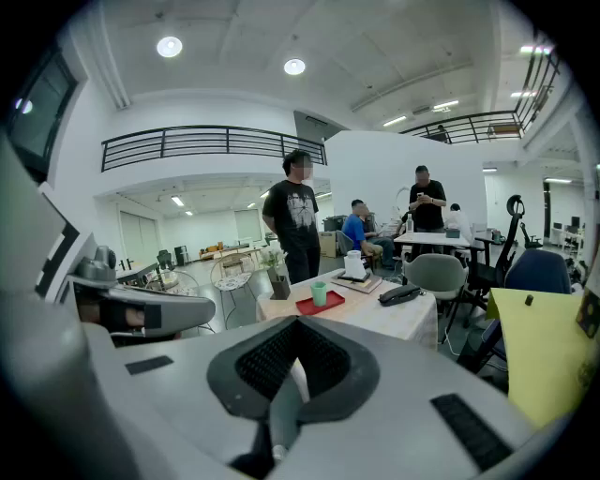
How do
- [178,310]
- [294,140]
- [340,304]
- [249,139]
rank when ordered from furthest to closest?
[294,140], [249,139], [340,304], [178,310]

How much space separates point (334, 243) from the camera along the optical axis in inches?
131.75

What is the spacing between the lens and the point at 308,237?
44.61 inches

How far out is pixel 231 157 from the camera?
2594 millimetres

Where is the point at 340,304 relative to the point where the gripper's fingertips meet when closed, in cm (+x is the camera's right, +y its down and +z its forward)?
(17.3, 20.2, 45.0)

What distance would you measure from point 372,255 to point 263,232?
4491 millimetres

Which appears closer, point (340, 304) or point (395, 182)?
point (340, 304)

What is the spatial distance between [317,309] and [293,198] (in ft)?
2.633

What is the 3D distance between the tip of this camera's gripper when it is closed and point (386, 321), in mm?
468

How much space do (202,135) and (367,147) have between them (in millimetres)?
3829

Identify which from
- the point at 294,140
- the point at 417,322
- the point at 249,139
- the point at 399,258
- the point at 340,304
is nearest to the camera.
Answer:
the point at 417,322

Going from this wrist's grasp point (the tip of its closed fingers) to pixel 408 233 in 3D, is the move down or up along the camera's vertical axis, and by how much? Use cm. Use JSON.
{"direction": "up", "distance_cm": 16.3}

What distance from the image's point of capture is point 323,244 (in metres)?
3.603

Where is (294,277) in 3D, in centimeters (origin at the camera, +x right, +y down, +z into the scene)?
(-5.2, 27.6, 114.7)

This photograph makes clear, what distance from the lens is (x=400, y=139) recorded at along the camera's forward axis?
2338 millimetres

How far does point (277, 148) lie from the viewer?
3.262m

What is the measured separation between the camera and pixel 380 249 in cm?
195.9

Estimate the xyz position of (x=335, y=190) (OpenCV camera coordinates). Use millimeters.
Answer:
(993, -1548, 3935)

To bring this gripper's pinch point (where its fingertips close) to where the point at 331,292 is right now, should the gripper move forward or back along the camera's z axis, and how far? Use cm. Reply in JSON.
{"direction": "forward", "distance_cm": 54.5}

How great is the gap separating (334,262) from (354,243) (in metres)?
1.203

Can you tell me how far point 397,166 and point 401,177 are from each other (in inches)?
10.82

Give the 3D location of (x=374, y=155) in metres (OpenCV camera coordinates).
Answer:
(1.783, -2.156, 2.891)

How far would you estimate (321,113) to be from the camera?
355.7 centimetres

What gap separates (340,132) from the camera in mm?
3383

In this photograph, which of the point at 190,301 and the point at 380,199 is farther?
the point at 380,199

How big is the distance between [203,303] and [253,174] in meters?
3.494

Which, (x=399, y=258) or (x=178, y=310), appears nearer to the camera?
(x=178, y=310)
